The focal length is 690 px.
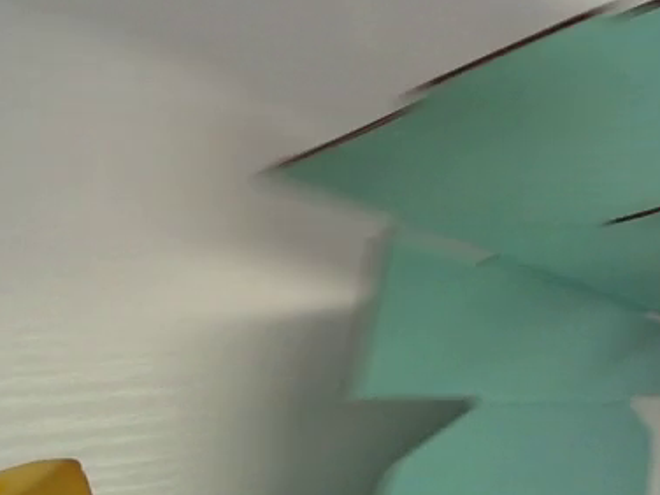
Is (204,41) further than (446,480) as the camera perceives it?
No

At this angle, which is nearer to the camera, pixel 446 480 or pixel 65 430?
pixel 65 430

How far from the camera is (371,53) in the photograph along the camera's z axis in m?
0.22

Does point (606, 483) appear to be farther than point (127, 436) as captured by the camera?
Yes

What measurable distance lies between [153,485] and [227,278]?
0.05 metres

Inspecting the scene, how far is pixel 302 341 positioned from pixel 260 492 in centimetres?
4.1

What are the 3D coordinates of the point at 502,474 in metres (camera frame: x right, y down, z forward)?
(0.061, 0.080, 0.237)

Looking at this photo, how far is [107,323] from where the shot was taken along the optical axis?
16.3cm

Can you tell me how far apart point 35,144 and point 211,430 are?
7.9cm

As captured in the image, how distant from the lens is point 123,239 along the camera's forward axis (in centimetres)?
16.6

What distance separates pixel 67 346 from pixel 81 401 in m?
0.01

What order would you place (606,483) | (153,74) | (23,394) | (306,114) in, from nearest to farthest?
1. (23,394)
2. (153,74)
3. (306,114)
4. (606,483)

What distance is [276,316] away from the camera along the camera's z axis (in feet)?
0.62

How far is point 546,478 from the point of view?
0.25 metres

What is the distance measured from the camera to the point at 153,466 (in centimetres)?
16.8

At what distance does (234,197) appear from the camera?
7.27 inches

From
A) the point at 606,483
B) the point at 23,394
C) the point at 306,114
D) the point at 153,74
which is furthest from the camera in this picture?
the point at 606,483

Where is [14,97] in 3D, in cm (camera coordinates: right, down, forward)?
(-6.7, -3.2, 15.4)

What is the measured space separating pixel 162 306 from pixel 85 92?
0.173 feet

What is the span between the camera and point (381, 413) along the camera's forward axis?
212 mm

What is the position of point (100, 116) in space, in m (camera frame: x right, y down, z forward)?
(-0.053, -0.030, 0.165)

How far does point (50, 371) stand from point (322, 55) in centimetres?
11.3

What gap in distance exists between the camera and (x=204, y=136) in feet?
0.59
